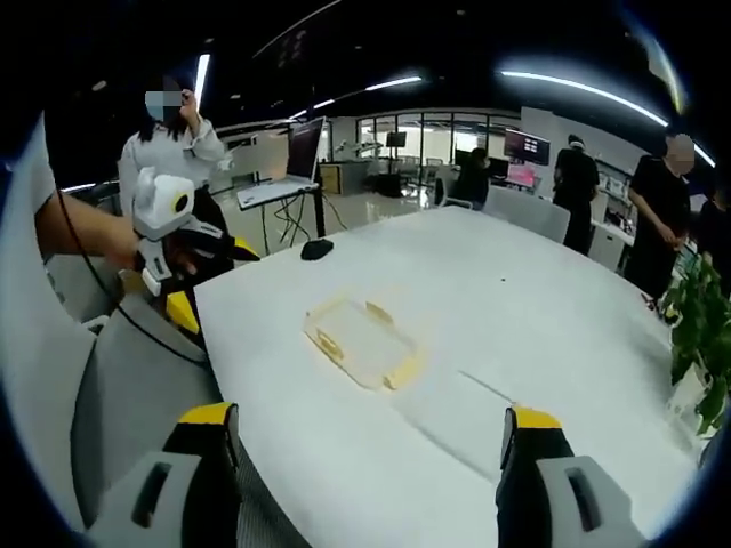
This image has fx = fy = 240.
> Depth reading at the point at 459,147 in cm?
438.5
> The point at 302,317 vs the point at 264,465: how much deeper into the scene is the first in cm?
21.1
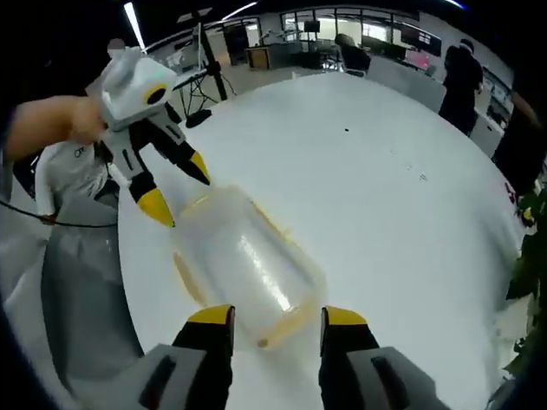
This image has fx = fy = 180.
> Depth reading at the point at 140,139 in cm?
16.2
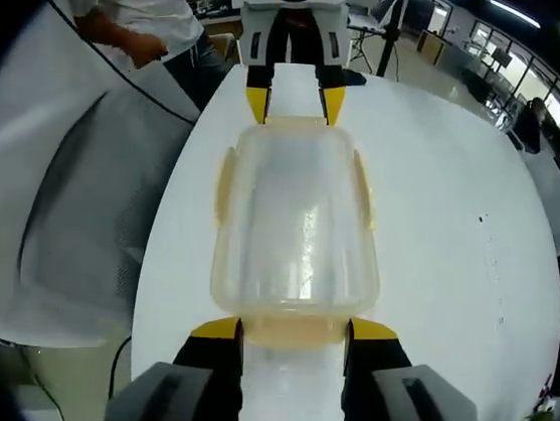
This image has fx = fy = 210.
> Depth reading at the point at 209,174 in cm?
32.2
